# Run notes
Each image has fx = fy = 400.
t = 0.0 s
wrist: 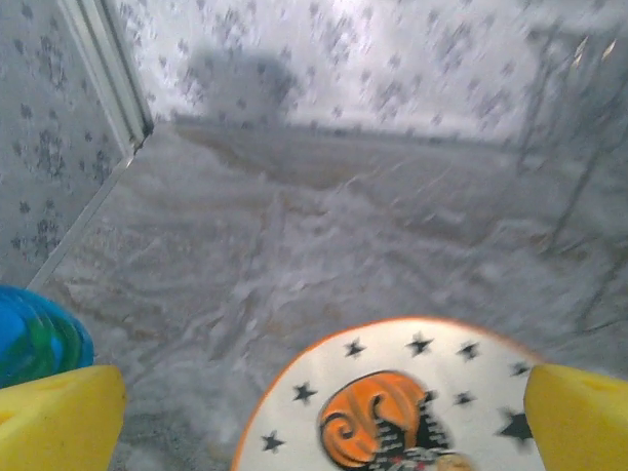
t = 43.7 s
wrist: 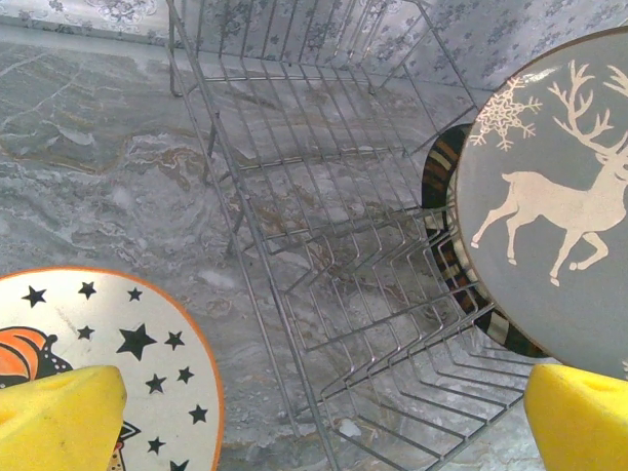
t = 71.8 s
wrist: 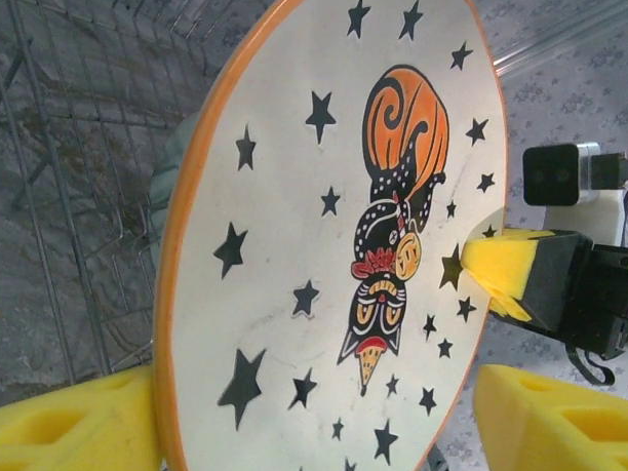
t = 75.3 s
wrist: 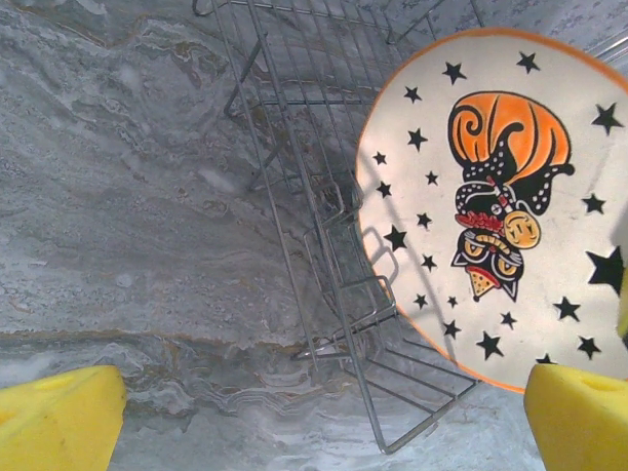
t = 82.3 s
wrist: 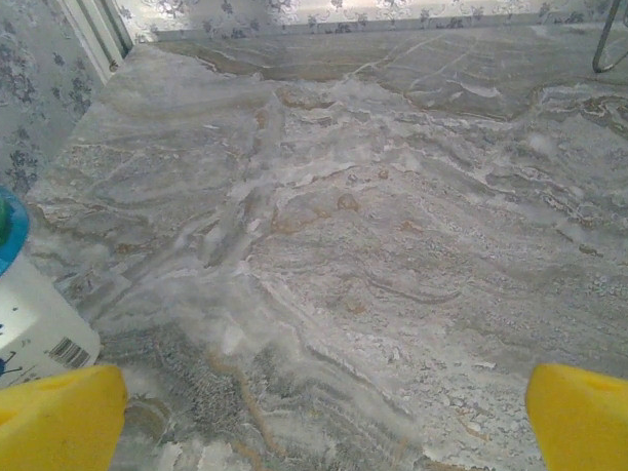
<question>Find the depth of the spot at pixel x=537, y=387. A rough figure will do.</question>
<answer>88 mm</answer>
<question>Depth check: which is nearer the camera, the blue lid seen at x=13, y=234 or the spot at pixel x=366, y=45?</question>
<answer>the blue lid seen at x=13, y=234</answer>
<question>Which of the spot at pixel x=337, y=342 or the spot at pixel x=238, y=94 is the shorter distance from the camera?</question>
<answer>the spot at pixel x=337, y=342</answer>
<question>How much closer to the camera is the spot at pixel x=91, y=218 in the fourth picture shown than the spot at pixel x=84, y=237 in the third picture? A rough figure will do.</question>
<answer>67 mm</answer>
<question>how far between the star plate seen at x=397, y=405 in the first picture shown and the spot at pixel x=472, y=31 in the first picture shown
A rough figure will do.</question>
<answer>353 mm</answer>
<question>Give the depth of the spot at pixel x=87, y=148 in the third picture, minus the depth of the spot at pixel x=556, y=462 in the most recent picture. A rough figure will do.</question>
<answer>306 mm</answer>
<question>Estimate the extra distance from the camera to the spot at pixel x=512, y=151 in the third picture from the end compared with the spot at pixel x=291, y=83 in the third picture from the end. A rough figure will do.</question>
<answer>681 mm</answer>
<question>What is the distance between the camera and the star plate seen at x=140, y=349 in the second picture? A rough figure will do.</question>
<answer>303 mm</answer>
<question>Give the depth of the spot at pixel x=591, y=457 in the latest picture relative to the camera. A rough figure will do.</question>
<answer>71 mm</answer>
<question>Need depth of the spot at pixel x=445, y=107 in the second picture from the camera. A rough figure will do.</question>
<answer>632 mm</answer>
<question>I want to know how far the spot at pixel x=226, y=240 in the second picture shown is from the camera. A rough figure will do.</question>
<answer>383 mm</answer>
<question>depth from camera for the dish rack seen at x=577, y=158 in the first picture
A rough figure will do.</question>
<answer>444 mm</answer>
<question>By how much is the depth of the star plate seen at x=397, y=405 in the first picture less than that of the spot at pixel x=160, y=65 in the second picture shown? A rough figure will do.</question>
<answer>181 mm</answer>
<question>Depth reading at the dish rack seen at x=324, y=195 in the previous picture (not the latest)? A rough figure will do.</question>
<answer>414 mm</answer>
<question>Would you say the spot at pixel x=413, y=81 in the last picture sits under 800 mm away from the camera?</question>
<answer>yes</answer>
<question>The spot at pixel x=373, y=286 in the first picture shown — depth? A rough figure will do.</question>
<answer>328 mm</answer>
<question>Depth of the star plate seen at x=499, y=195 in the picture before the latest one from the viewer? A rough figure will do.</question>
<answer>236 mm</answer>
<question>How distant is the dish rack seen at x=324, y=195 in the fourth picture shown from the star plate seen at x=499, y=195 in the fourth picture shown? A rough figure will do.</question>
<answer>204 mm</answer>
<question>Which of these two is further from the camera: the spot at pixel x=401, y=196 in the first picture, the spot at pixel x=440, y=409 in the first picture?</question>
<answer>the spot at pixel x=401, y=196 in the first picture</answer>
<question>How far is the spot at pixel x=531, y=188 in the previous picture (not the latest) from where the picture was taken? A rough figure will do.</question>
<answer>219 mm</answer>
